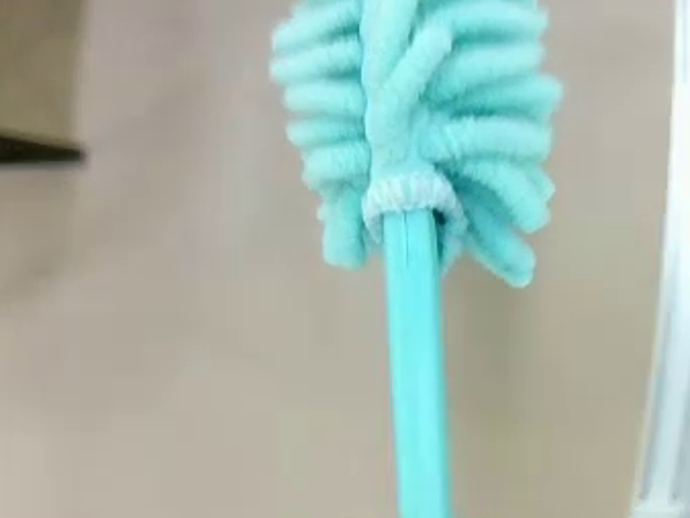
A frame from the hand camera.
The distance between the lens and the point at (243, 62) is 0.486 metres.
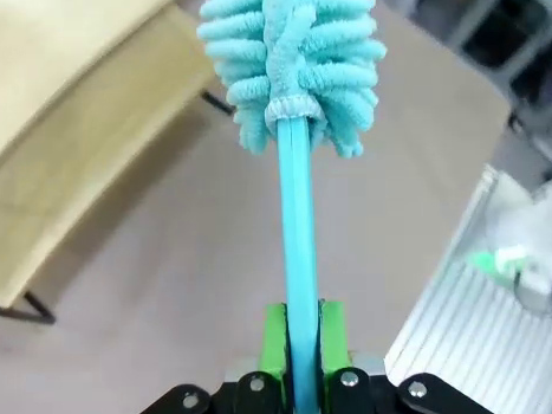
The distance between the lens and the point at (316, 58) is 0.129 metres.
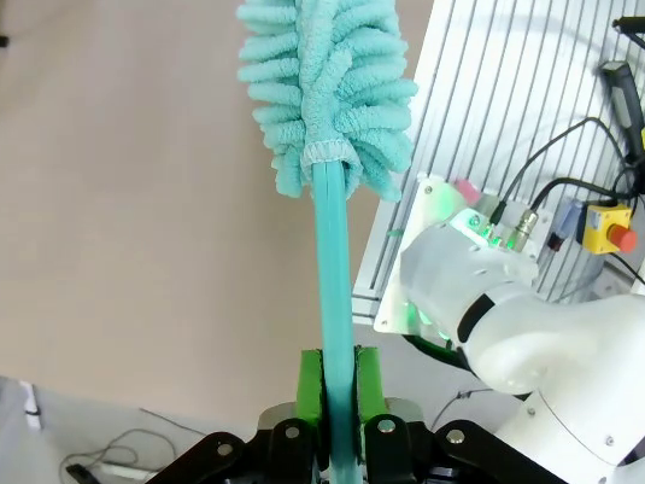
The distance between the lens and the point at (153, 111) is 0.366 metres.
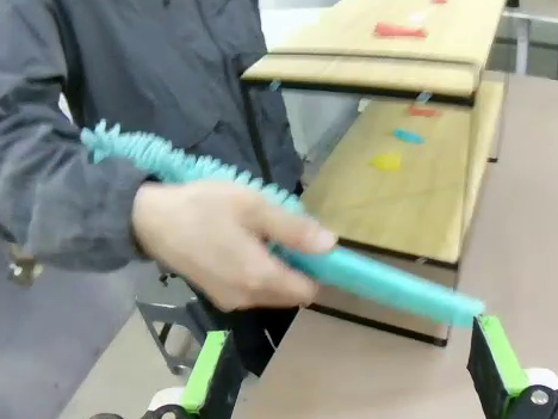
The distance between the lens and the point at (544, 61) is 2.742 metres.
